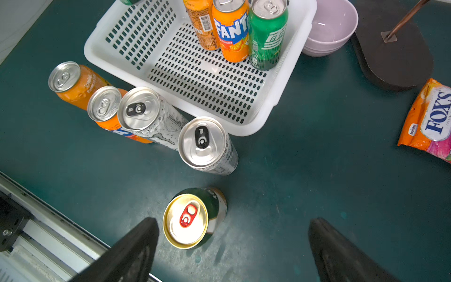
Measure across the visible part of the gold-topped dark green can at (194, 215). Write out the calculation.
Actual size ≈ 6.2 cm
Opposite edges: (172, 199), (214, 231)
Size in the image = √((214 - 172)² + (231 - 199)²) = 53 px
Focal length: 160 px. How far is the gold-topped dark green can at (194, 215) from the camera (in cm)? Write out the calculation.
Depth = focal length × actual size / size in the image = 160 × 6.2 / 53 = 18.7 cm
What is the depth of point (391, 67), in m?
0.312
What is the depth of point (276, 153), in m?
0.309
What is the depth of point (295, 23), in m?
0.293
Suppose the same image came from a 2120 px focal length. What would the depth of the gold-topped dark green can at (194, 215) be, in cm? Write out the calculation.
Depth = focal length × actual size / size in the image = 2120 × 6.2 / 53 = 248.0 cm
